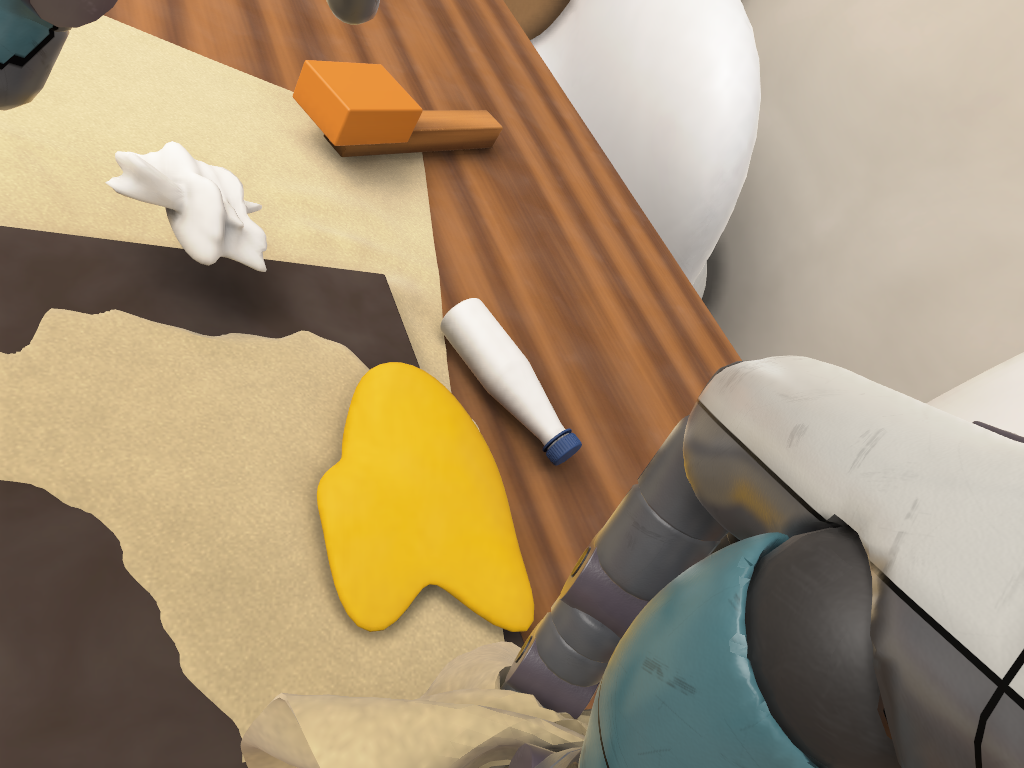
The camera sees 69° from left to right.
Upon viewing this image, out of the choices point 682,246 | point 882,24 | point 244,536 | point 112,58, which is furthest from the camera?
point 882,24

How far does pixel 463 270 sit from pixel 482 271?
20mm

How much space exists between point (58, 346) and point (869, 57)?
144.0cm

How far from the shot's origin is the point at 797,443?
110 mm

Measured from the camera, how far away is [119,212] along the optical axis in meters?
0.455

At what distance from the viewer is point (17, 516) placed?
0.298 metres

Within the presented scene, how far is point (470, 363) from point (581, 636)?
1.132 ft

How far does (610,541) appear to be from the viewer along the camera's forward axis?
0.570 feet

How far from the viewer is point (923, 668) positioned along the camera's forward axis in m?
0.073

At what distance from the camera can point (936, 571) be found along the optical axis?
0.078 metres

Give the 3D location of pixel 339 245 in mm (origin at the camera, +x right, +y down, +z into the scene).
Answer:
(-126, -101, 540)

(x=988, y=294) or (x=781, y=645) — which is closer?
(x=781, y=645)

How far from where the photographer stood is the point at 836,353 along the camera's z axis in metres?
1.386

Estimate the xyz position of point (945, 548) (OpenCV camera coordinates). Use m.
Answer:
(0.046, 0.017, 0.079)

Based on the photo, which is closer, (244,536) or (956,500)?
(956,500)

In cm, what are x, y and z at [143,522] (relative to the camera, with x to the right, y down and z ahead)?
(-15.9, 6.0, 32.0)

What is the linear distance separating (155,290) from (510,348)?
0.221 metres

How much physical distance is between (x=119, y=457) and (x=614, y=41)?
1.054 metres

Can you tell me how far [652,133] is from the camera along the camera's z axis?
1.060m

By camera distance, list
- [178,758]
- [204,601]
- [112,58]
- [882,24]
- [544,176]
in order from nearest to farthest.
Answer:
[178,758], [204,601], [112,58], [544,176], [882,24]

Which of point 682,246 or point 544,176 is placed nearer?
point 544,176

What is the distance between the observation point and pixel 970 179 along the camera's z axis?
3.971ft

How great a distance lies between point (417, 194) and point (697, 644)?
23.07 inches
